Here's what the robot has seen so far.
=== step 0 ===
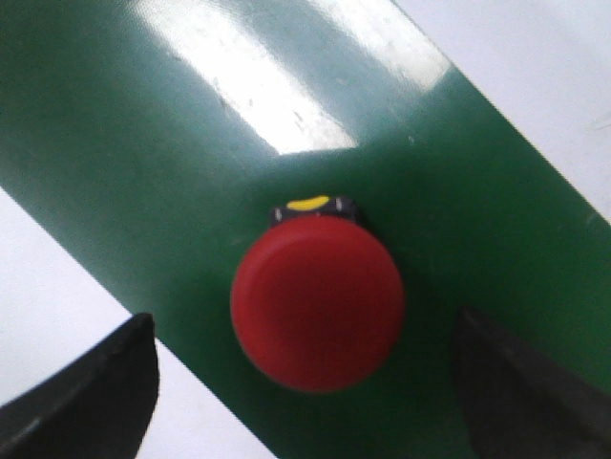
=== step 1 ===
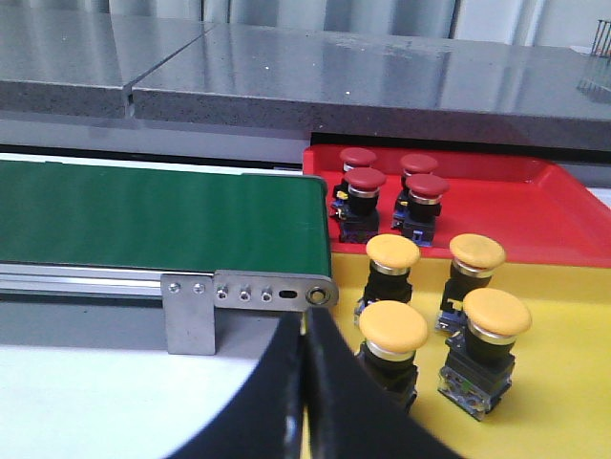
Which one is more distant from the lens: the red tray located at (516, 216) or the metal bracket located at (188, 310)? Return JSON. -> {"answer": "red tray"}
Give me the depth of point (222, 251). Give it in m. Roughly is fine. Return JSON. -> {"answer_m": 0.32}
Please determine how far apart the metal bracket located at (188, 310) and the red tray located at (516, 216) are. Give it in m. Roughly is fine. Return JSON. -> {"answer_m": 0.39}
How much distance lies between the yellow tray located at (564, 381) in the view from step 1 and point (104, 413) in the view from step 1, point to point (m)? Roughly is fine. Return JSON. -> {"answer_m": 0.30}
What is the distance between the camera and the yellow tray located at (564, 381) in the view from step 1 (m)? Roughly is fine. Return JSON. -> {"answer_m": 0.33}
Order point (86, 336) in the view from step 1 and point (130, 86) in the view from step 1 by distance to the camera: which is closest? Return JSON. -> {"answer": "point (86, 336) in the view from step 1"}
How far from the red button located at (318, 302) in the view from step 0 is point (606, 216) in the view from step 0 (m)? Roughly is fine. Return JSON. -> {"answer_m": 0.20}
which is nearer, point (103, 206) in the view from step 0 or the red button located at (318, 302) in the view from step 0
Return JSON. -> {"answer": "red button located at (318, 302) in the view from step 0"}
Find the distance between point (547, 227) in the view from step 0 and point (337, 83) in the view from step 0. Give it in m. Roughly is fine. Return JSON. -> {"answer_m": 0.09}
